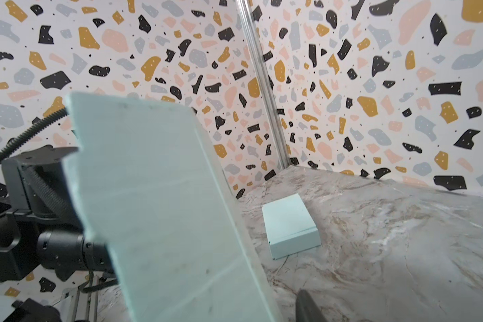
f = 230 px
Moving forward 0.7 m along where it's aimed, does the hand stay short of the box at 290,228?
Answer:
no
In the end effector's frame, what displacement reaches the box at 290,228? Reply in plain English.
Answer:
The gripper should go 0.089 m to the right, 0.229 m down and 0.316 m forward.
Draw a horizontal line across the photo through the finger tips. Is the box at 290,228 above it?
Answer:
Yes.
